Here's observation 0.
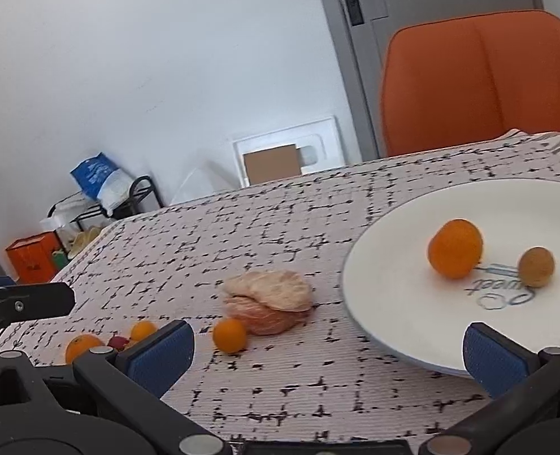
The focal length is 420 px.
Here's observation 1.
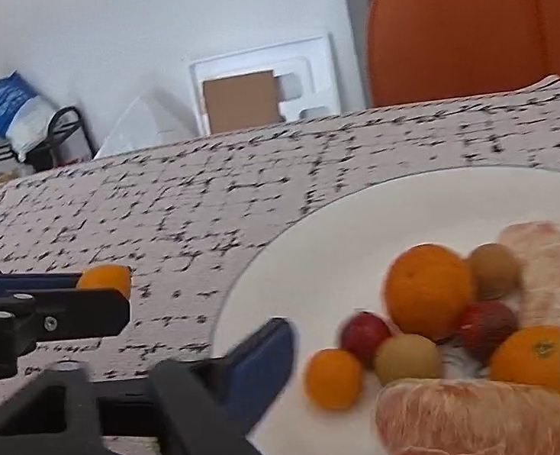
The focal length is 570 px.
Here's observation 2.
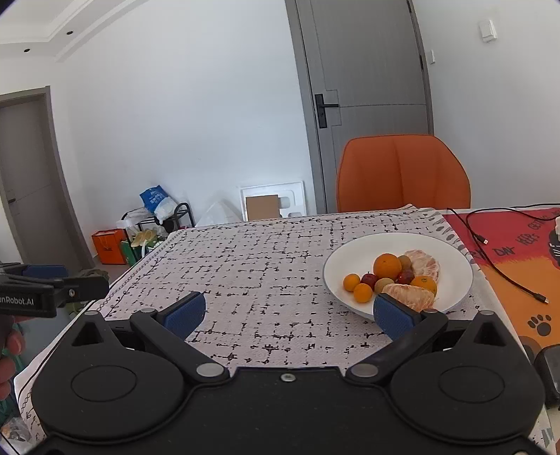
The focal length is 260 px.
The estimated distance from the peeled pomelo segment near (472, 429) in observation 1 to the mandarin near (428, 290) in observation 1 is 69 mm.
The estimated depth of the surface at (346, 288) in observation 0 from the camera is 253 mm.
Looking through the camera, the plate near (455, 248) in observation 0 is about 259 mm away.
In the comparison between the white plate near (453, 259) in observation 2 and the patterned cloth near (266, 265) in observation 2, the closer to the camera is the white plate.
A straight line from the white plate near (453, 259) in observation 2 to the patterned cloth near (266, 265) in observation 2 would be 300 mm long.
